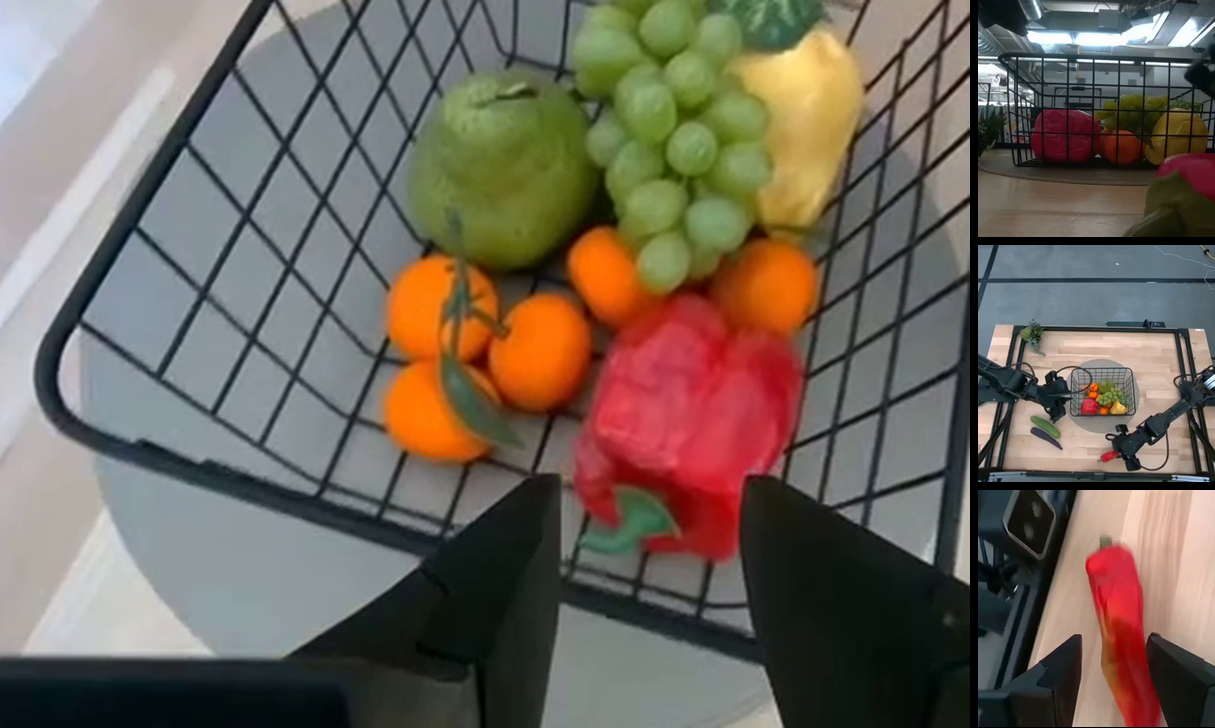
| forward reach from the fingertips to the lemon at (x=807, y=96) (millimeters) | 234 |
| gripper-frame vertical shift to the lemon at (x=807, y=96) (millimeters; use signs: + is up) | 60 |
| L/R of the lemon at (x=807, y=96) w.r.t. gripper | right |
